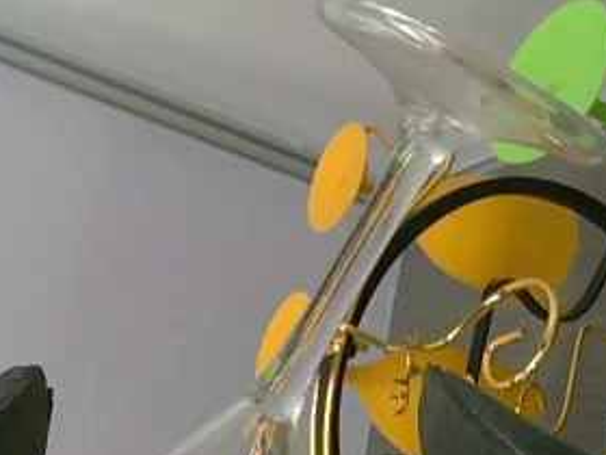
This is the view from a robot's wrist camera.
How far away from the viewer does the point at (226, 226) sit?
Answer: The point at (226, 226) sits about 95.9 cm away.
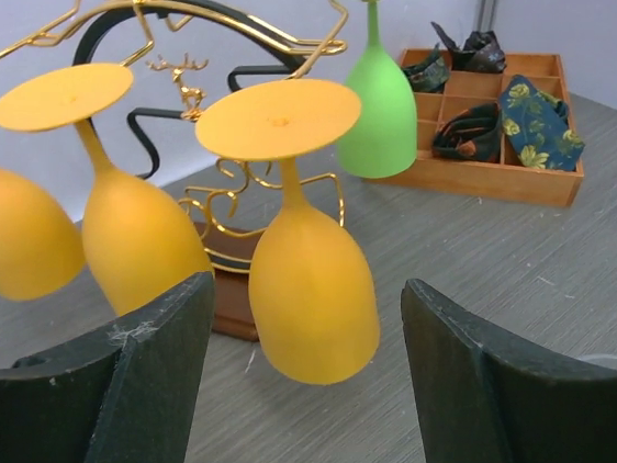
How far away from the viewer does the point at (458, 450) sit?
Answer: The point at (458, 450) sits about 9.1 cm away.
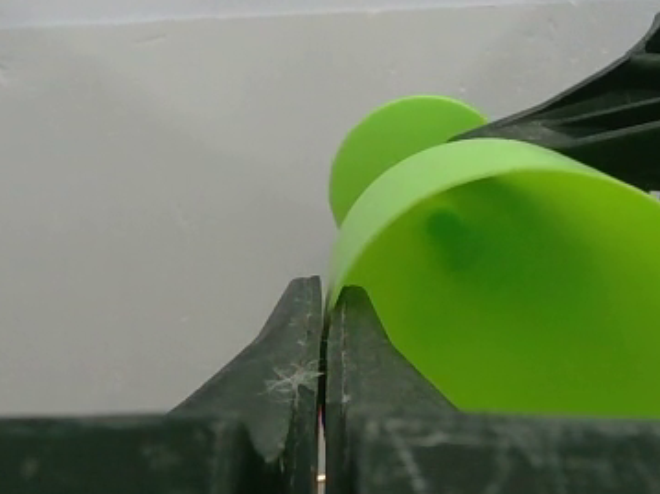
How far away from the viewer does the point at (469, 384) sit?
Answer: The point at (469, 384) sits about 16.6 cm away.
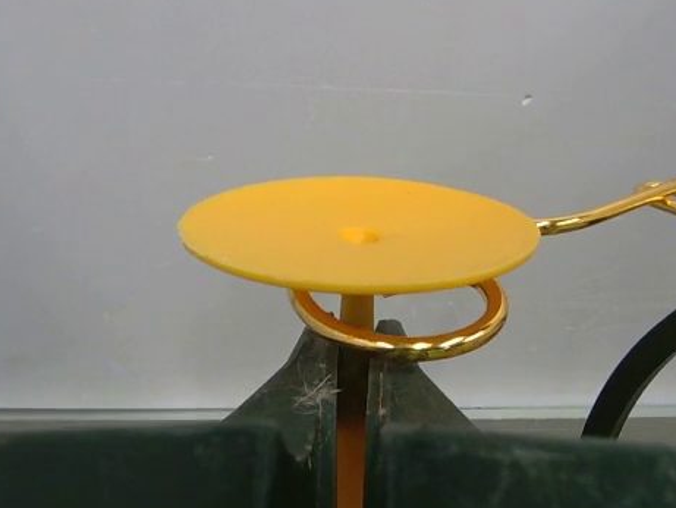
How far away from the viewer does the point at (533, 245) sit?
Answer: The point at (533, 245) sits about 11.1 cm away.
